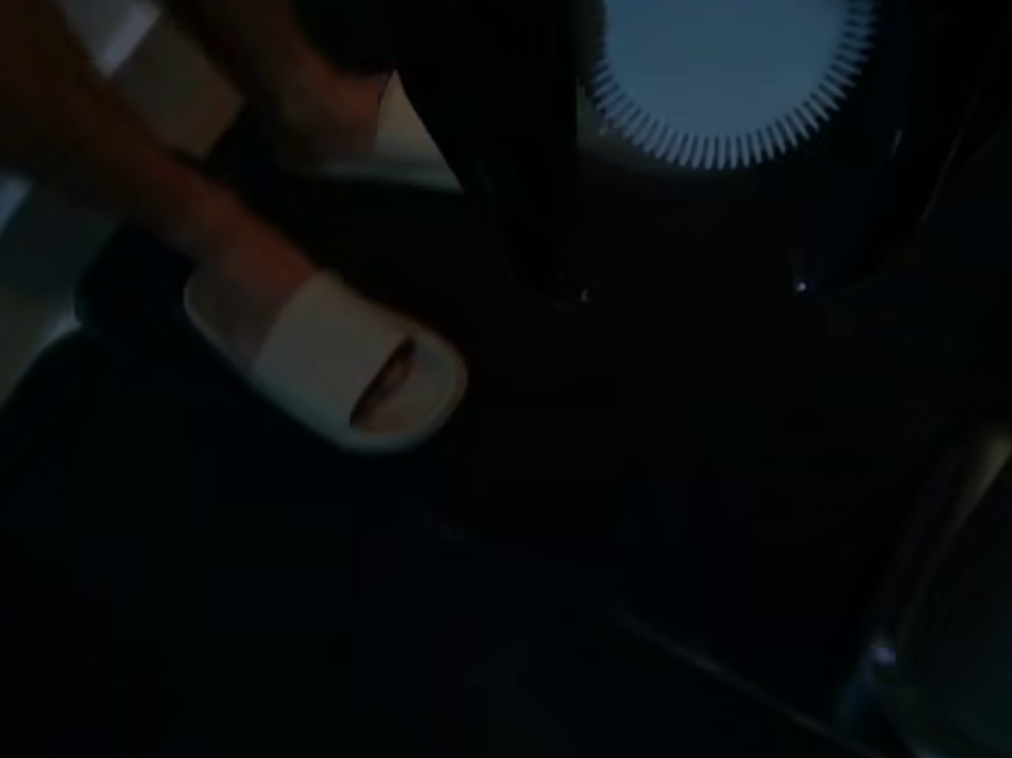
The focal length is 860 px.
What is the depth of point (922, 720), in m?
0.52
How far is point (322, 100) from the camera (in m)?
0.59
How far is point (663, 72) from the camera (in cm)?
7.9
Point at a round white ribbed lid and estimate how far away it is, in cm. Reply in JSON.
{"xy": [726, 9], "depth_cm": 7.5}
